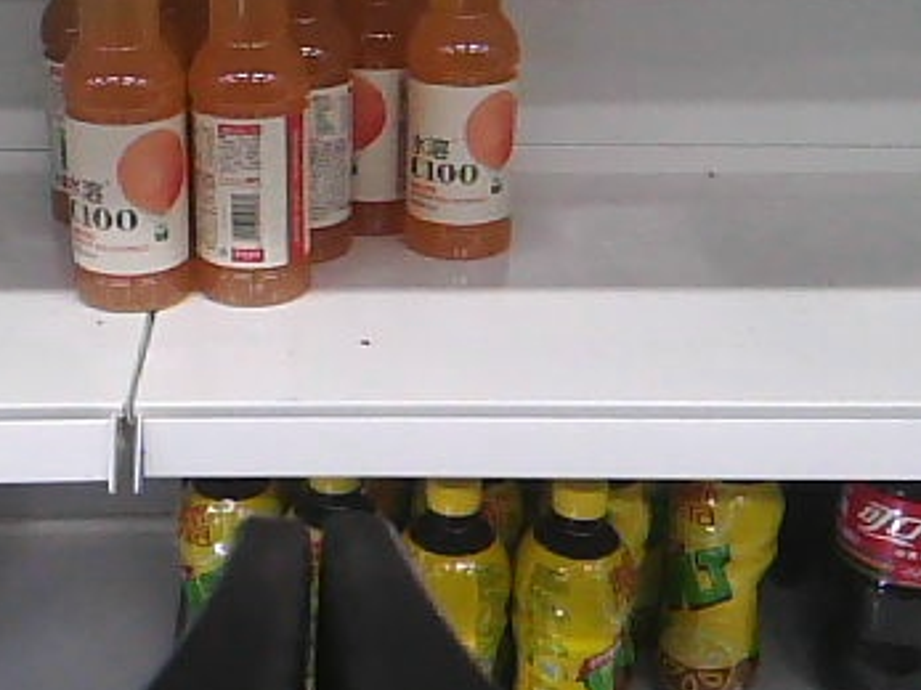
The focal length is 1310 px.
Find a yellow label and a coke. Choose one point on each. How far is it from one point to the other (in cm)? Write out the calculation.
Yellow label: at (564, 598), depth ≈ 71.8 cm
Coke: at (906, 537), depth ≈ 78.5 cm
Difference across the image ≈ 21.7 cm
Depth difference = 78.5 - 71.8 = 6.7 cm
Total distance = √(difference across the image² + depth difference²) = √(21.7² + 6.7²) = 22.7 cm
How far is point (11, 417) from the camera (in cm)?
60.4
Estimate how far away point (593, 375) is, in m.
0.634
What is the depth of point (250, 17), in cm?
66.0
